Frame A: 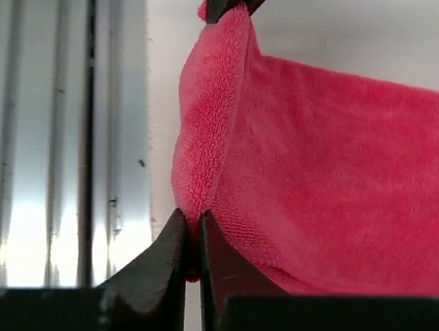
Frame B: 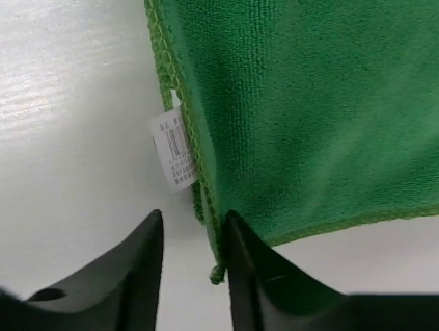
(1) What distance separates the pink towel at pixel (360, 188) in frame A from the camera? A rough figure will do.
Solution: 0.27 meters from the camera.
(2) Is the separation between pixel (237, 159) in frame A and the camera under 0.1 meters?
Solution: No.
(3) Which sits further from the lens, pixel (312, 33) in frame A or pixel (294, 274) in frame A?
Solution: That would be pixel (312, 33) in frame A.
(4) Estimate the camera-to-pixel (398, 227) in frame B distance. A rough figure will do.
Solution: Pixel (398, 227) in frame B sits about 0.19 meters away.
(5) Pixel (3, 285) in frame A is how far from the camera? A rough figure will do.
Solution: Somewhere near 0.22 meters.
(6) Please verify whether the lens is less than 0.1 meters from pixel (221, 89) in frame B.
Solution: No.
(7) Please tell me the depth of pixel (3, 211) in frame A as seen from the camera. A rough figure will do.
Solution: I'd say 0.23 meters.
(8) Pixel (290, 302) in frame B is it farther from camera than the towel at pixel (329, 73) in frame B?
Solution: No.
